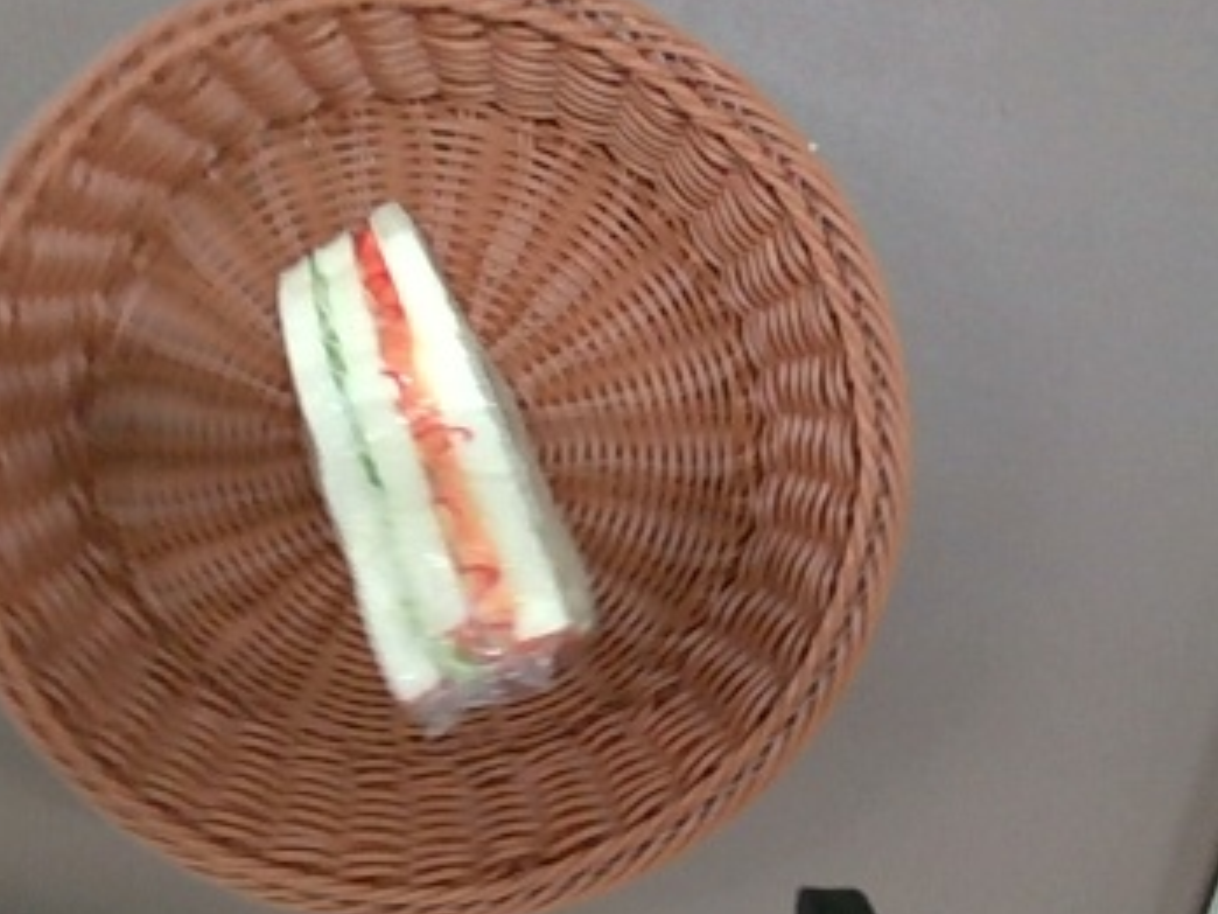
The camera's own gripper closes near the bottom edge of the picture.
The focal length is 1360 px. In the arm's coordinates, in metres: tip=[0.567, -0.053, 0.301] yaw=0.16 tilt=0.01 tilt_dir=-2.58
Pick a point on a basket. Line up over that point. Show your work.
Basket: pixel (726, 264)
Going straight down, the gripper lands at: (460, 561)
Error right in the picture ≈ 0.080 m
Error up in the picture ≈ 0.071 m
Picture right, in the arm's axes = (cos(yaw), sin(yaw)) = (cos(0.16), sin(0.16)) = (0.987, 0.159)
Picture up, in the arm's axes = (-sin(yaw), cos(yaw)) = (-0.159, 0.987)
Move = error right × picture right + error up × picture up = 0.080 × (0.987, 0.159) + 0.071 × (-0.159, 0.987) = (0.068, 0.083) m
New position = tip + move = (0.567, -0.053) + (0.068, 0.083) = (0.635, 0.030) m
Distance to move = √(0.068² + 0.083²) = 0.107 m
Lined up before moving (within 0.02 m)? 0.107 ≥ 0.02, so no
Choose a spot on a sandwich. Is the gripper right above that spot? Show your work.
Sandwich: pixel (428, 474)
Going straight down, the gripper lands at: (460, 561)
Error right in the picture ≈ -0.009 m
Error up in the picture ≈ 0.019 m
Picture right, in the arm's axes = (cos(yaw), sin(yaw)) = (cos(0.16), sin(0.16)) = (0.987, 0.159)
Picture up, in the arm's axes = (-sin(yaw), cos(yaw)) = (-0.159, 0.987)
Move = error right × picture right + error up × picture up = -0.009 × (0.987, 0.159) + 0.019 × (-0.159, 0.987) = (-0.012, 0.017) m
New position = tip + move = (0.567, -0.053) + (-0.012, 0.017) = (0.555, -0.036) m
Distance to move = √((-0.012)² + 0.017²) = 0.021 m
Lined up (within 0.02 m)? 0.021 ≥ 0.02, so no
